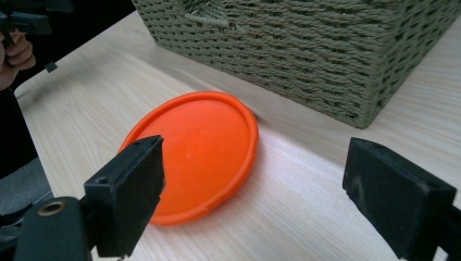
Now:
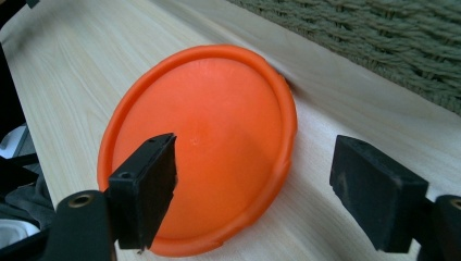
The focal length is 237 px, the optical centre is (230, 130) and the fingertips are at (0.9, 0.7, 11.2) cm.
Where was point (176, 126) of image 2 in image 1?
[174, 146]
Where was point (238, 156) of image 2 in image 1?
[219, 161]
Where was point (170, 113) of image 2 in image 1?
[169, 137]
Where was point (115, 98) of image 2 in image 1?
[124, 132]
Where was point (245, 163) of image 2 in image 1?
[224, 165]
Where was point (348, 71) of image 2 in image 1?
[291, 106]
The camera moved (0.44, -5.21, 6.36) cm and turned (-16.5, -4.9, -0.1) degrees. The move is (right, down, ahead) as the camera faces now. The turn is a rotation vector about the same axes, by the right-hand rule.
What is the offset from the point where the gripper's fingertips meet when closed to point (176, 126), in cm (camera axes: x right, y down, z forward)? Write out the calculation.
Match in image 1: (174, 146)
Lens distortion: small
Without the rotation = (174, 146) rotated by (16.5, 4.9, 0.1) degrees = (194, 77)
Shift in y = 77 − 126 = -49 px
Pixels from centre = 77 − 130 = -53 px
Depth = (focal length × move down − pixels from centre × move ahead) ÷ shift = (237 × (-5.21) − (-53) × 6.36) ÷ (-49) = (-1234.77 − (-337.08)) ÷ (-49) = -897.69 ÷ (-49) = 18.3 cm
Right of the camera = (x − centre x) × depth ÷ focal length = (176 − 230) × 18.3 ÷ 237 = -4.2 cm
Down from the camera = (y − centre y) × depth ÷ focal length = (126 − 130) × 18.3 ÷ 237 = -0.3 cm
From the fingertips = (right, down, depth) − fingertips = (-4.2, -0.3, 18.3) − (0.9, 0.7, 11.2) = (-5.1, -1.0, 7.1) cm
Would closing now pinch that exact spot? no
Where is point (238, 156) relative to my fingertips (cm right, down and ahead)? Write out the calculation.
Match in image 1: (219, 161)
Lens distortion: small
Without the rotation = (219, 161) rotated by (16.5, 4.9, 0.1) degrees = (239, 92)
Shift in y = 92 − 156 = -64 px
Pixels from centre = 92 − 130 = -38 px
Depth = (focal length × move down − pixels from centre × move ahead) ÷ shift = (237 × (-5.21) − (-38) × 6.36) ÷ (-64) = (-1234.77 − (-241.68)) ÷ (-64) = -993.09 ÷ (-64) = 15.5 cm
Right of the camera = (x − centre x) × depth ÷ focal length = (238 − 230) × 15.5 ÷ 237 = 0.5 cm
Down from the camera = (y − centre y) × depth ÷ focal length = (156 − 130) × 15.5 ÷ 237 = 1.7 cm
From the fingertips = (right, down, depth) − fingertips = (0.5, 1.7, 15.5) − (0.9, 0.7, 11.2) = (-0.4, 1.0, 4.3) cm
Would closing now pinch that exact spot? no
